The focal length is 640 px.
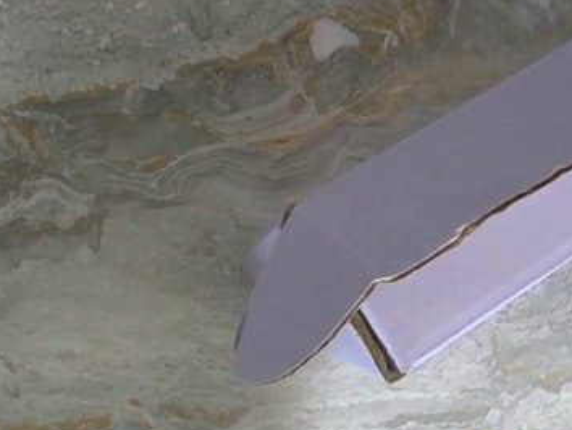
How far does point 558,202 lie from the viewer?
0.131 metres

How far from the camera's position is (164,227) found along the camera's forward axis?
0.263m

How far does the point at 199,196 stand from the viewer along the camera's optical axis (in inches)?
10.47

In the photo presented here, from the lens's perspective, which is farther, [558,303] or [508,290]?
[558,303]

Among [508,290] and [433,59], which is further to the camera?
[433,59]

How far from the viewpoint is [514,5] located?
294 millimetres

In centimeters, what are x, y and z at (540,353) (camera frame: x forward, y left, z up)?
(27.5, -11.2, -6.1)

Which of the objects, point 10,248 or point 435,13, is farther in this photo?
point 435,13

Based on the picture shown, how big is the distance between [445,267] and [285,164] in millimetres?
152

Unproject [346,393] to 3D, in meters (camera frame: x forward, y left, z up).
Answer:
(0.263, -0.025, -0.075)

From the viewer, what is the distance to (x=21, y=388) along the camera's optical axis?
0.814 feet

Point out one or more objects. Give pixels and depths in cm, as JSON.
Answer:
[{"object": "box", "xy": [537, 185], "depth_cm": 13.1}]

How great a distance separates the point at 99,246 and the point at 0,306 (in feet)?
0.145

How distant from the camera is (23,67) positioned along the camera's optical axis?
0.264 metres

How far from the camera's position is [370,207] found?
138 millimetres

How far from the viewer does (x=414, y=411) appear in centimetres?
26.5

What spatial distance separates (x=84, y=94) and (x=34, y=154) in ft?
0.105

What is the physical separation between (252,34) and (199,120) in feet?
0.147
